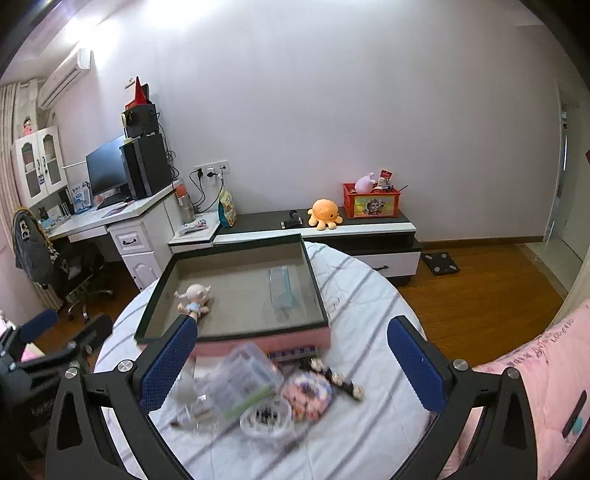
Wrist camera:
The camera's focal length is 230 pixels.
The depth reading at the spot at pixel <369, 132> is 1.23 m.
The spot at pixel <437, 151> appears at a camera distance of 1.24 m.
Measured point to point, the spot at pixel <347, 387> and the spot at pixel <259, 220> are 1.27 m apart.
